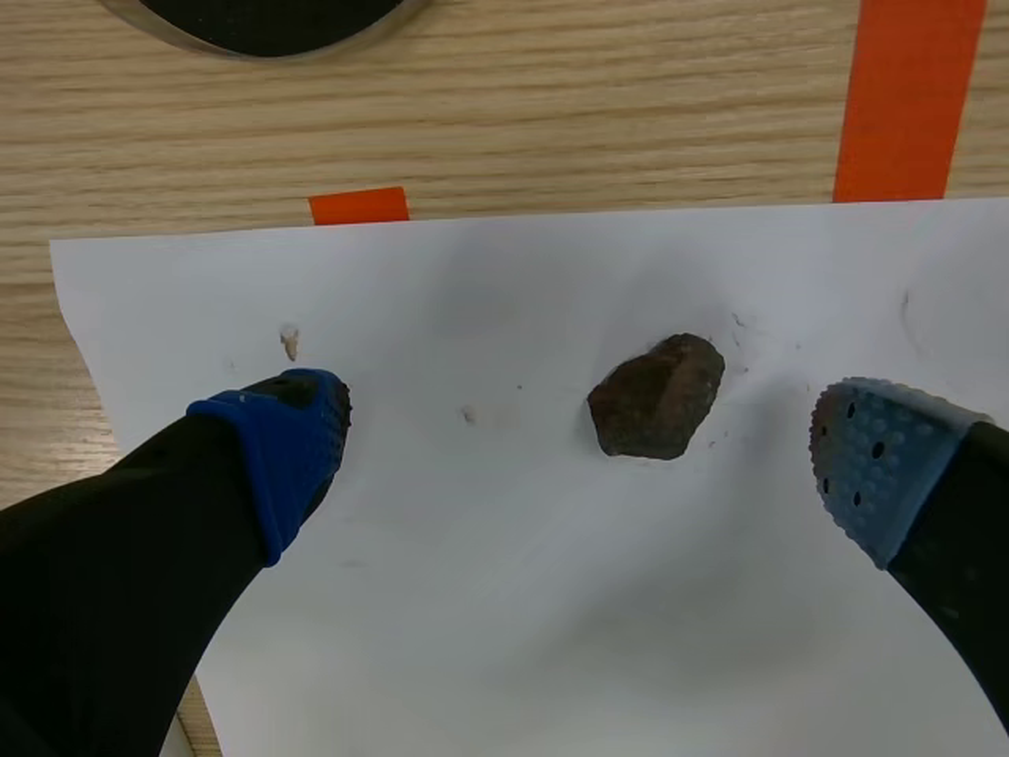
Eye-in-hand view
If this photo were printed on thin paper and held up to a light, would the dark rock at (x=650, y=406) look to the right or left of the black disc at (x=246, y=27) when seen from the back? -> left
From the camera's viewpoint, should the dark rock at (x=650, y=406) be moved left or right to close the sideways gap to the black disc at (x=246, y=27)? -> left
